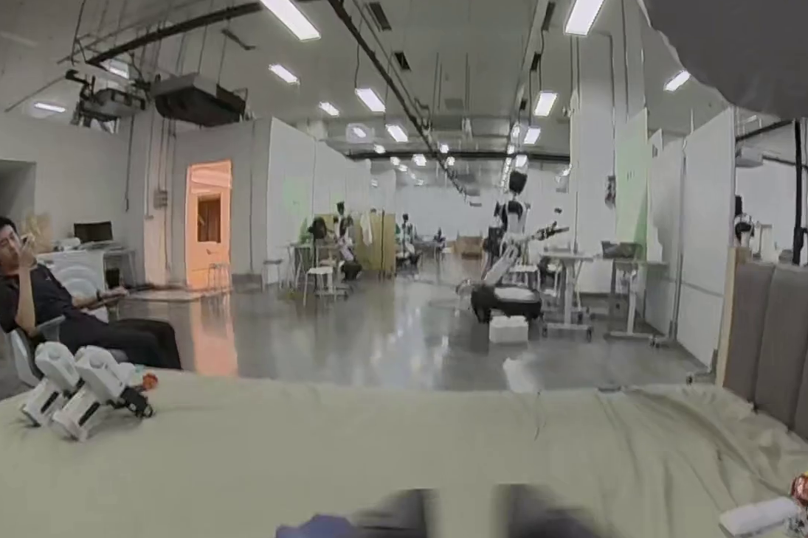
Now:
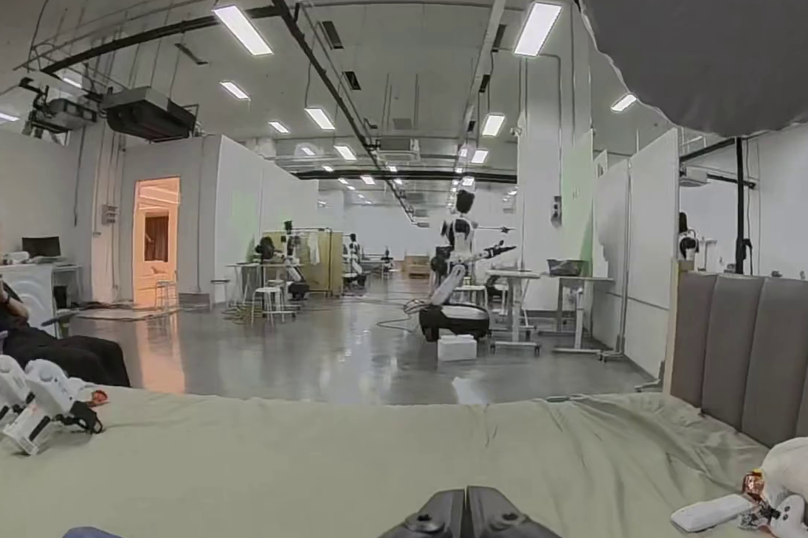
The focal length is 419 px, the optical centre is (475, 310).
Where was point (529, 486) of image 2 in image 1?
[577, 480]
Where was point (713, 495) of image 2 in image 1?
[762, 498]
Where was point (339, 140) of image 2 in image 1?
[390, 120]
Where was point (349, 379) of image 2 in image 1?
[400, 359]
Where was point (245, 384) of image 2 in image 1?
[297, 364]
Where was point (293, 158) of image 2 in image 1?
[344, 139]
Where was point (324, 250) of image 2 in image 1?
[376, 230]
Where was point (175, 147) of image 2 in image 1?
[226, 130]
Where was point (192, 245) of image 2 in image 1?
[244, 226]
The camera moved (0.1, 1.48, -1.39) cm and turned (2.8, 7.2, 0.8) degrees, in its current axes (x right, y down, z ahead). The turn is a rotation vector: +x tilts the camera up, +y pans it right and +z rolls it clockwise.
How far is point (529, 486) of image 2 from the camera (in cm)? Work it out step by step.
Match in image 1: (577, 480)
Lens distortion: too large to triangulate
Depth by eye ≈ 65.4 cm
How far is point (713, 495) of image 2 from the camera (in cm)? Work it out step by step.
Match in image 1: (762, 498)
Lens distortion: too large to triangulate
Depth by eye ≈ 57.1 cm
